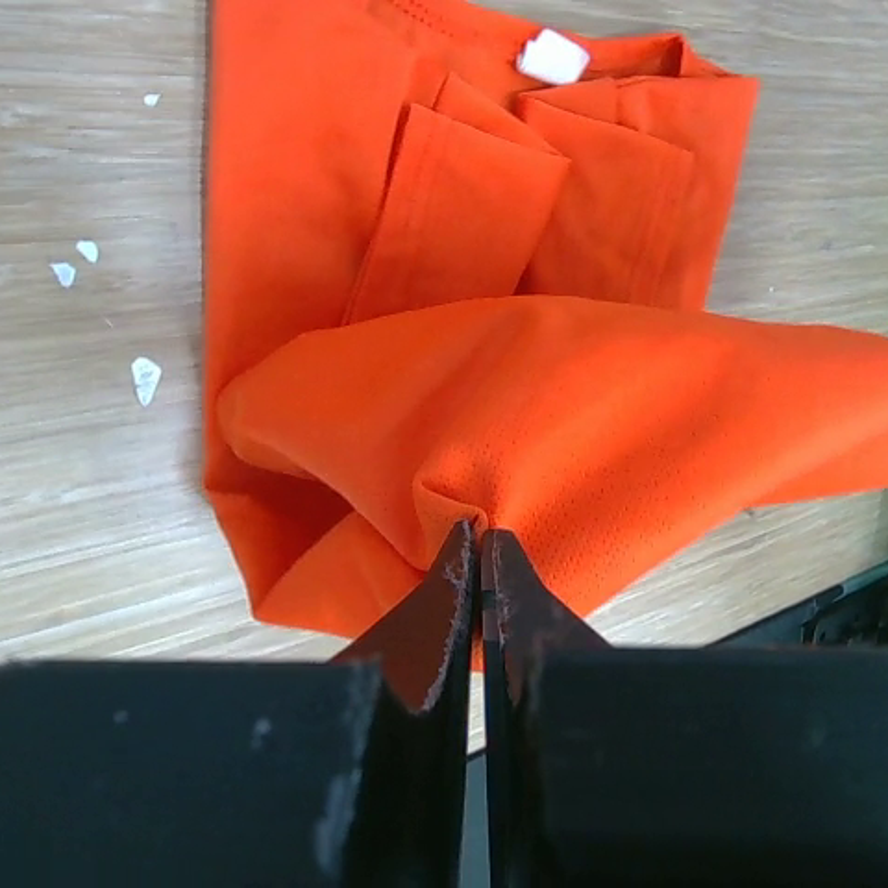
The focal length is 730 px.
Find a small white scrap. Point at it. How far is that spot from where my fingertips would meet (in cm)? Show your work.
Where the fingertips would meet: pixel (483, 537), depth ≈ 14.9 cm
Small white scrap: pixel (554, 60), depth ≈ 28.5 cm
Forward = object depth - fingertip depth = 28.5 - 14.9 = 13.6 cm
Right of the fingertips ≈ 2.5 cm
Down from the fingertips ≈ -17.1 cm
Total distance = sqrt(forward^2 + right^2 + down^2) = sqrt(13.6^2 + 2.5^2 + (-17.1)^2) = 22.0 cm
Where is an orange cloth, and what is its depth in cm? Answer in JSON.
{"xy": [406, 185], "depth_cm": 26.8}
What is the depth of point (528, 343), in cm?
18.9
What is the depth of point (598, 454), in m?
0.174
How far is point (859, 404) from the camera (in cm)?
19.3
